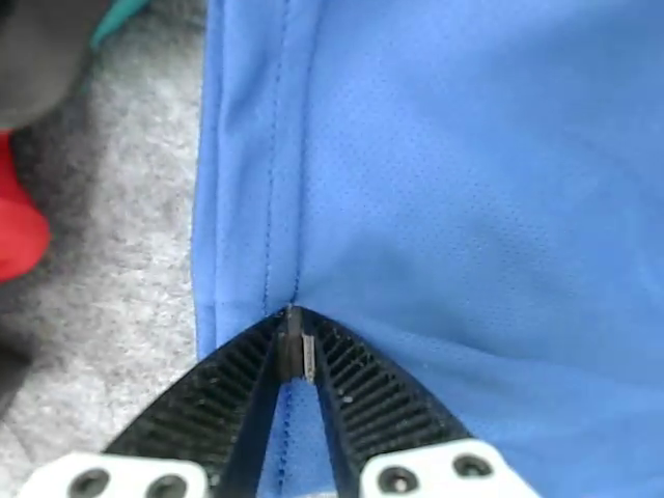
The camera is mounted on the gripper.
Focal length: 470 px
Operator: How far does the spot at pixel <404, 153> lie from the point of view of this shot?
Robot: 10.7cm.
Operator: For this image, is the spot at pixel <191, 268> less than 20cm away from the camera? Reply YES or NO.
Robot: YES.
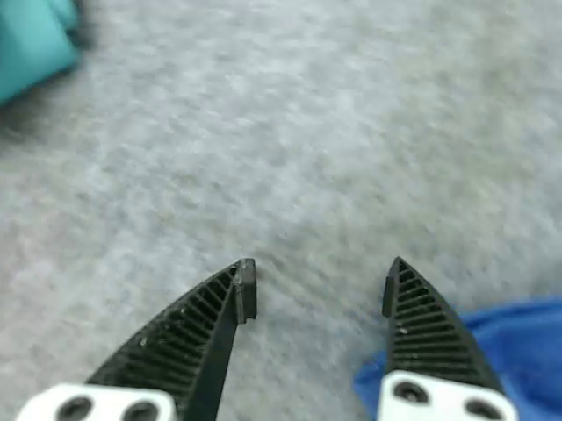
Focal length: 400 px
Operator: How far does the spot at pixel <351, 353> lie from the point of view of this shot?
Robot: 13.8cm.
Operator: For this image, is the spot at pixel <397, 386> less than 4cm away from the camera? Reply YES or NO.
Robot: NO.
